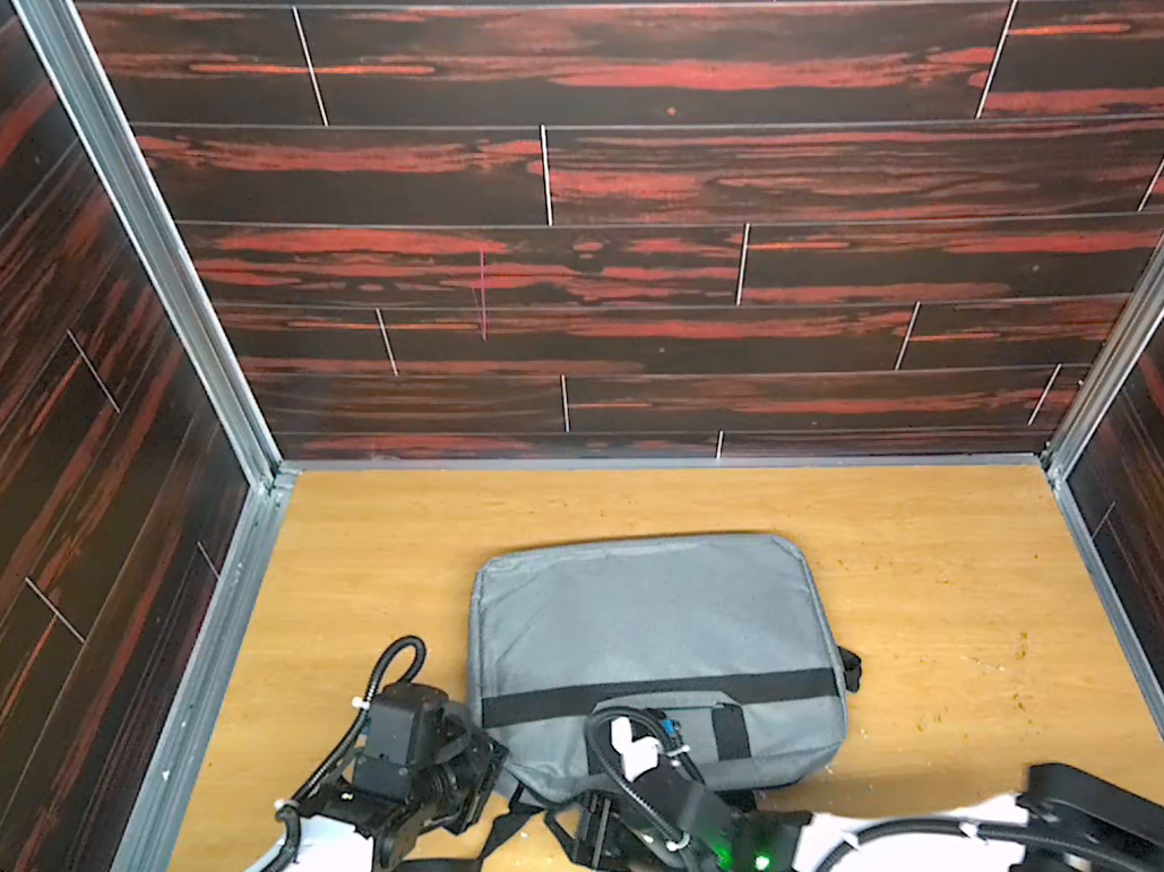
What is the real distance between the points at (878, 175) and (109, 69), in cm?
80.3
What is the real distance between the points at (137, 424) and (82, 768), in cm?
37.9
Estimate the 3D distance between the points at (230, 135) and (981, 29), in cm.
77.0
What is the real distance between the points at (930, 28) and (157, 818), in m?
1.151
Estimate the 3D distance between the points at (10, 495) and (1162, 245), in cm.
124.9
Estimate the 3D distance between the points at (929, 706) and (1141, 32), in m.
0.724
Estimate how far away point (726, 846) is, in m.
0.644
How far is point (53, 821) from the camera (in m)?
0.811
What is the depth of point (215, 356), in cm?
108.1
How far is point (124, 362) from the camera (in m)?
0.932
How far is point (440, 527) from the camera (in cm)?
116.6
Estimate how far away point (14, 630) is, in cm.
75.8
